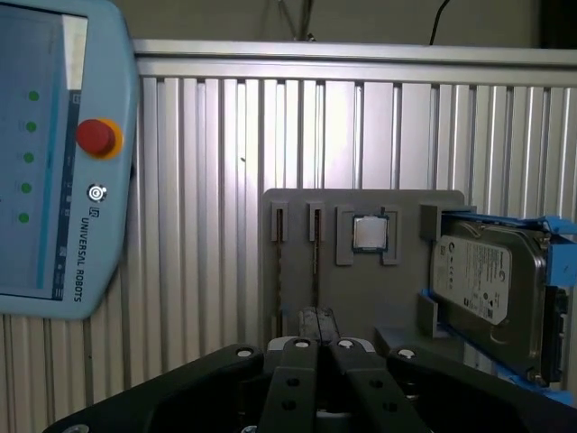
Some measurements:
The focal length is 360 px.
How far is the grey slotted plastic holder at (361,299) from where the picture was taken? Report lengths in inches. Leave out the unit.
14.4
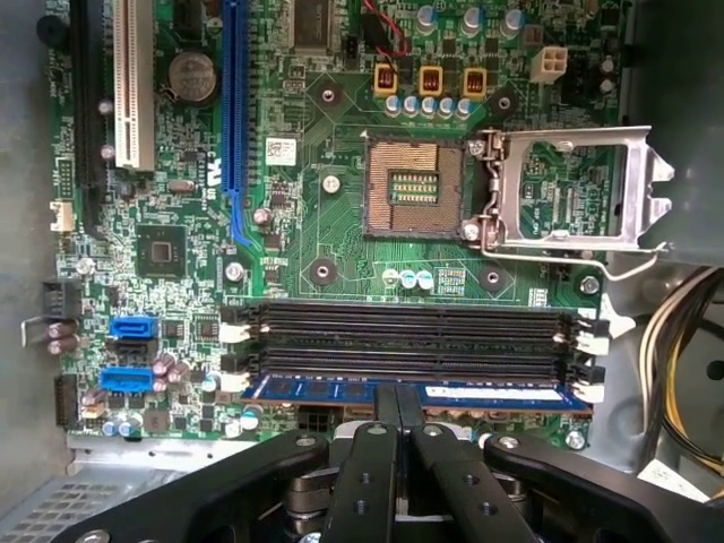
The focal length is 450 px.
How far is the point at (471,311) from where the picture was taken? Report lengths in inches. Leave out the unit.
7.6
